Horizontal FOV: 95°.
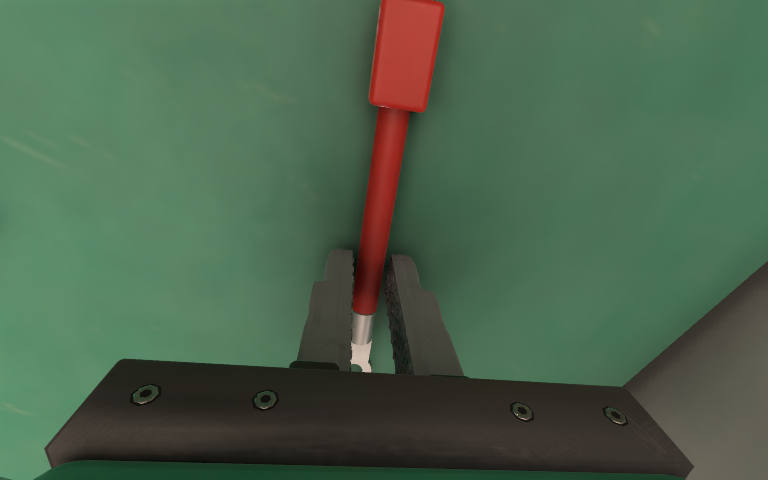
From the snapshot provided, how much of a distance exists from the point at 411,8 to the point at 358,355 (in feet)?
0.497

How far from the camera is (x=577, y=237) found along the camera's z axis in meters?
0.166

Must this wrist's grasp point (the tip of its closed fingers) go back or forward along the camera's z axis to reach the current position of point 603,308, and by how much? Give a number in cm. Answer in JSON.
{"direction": "forward", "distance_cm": 2.1}

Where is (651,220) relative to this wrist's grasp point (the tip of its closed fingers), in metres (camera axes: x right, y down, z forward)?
(0.131, -0.023, 0.001)

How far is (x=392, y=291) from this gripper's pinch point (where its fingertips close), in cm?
2.2

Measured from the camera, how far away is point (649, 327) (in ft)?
0.630

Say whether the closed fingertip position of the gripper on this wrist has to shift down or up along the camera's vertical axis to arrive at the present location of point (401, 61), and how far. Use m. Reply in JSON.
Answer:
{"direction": "up", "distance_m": 0.072}

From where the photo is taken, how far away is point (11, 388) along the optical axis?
0.181m

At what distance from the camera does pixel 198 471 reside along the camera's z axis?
0.053 metres

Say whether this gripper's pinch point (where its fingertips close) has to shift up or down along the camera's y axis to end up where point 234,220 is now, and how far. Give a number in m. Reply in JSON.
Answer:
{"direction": "up", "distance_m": 0.022}

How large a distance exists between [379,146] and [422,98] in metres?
0.023

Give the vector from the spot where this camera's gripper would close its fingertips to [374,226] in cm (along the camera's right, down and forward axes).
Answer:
(0.3, -2.0, -2.0)

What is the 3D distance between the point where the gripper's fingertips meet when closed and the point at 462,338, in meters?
0.065

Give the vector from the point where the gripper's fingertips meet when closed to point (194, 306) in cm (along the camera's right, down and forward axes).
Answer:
(-8.3, 1.7, 0.4)

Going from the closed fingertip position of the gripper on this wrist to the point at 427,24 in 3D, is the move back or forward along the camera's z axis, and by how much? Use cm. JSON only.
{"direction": "back", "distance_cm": 5.2}

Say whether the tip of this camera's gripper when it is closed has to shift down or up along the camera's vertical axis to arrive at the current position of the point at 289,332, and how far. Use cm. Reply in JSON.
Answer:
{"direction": "down", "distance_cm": 3.2}

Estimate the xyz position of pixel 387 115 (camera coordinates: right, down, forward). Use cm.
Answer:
(0.1, -4.5, 12.8)

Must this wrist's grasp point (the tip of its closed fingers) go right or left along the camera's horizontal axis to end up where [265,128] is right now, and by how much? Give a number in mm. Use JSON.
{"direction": "left", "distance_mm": 39}

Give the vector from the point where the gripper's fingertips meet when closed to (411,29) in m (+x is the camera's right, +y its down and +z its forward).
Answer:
(0.015, -0.080, -0.052)
